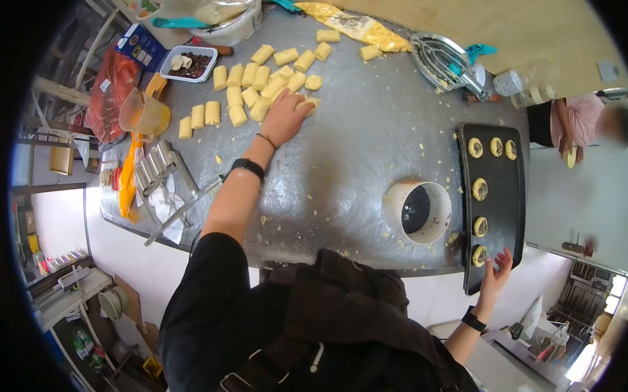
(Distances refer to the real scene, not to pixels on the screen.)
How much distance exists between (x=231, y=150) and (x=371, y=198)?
388 mm

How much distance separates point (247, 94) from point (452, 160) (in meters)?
0.63

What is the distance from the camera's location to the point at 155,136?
0.48 meters

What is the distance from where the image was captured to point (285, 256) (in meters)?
0.53

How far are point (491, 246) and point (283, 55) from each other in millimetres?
940

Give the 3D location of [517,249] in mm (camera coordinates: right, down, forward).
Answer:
(870, 238, 573)

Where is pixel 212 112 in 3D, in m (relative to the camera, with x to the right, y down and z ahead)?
(-0.265, -0.213, 0.471)

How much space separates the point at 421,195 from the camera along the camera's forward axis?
529 mm

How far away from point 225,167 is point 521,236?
3.743ft

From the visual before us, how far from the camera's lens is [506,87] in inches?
19.28

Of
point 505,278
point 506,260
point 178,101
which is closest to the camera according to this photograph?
point 505,278

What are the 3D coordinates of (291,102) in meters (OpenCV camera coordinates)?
(-0.054, -0.206, 0.433)

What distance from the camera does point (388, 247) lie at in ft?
1.83

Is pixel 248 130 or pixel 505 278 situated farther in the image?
pixel 248 130

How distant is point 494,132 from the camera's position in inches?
21.25

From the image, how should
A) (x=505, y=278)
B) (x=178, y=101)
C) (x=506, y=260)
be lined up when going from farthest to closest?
1. (x=178, y=101)
2. (x=506, y=260)
3. (x=505, y=278)

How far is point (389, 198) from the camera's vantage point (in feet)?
1.69

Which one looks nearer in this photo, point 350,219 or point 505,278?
point 505,278

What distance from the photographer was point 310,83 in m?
0.46

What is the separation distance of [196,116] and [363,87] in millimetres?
456

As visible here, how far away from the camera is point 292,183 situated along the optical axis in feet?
1.73

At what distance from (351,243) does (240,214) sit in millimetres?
306
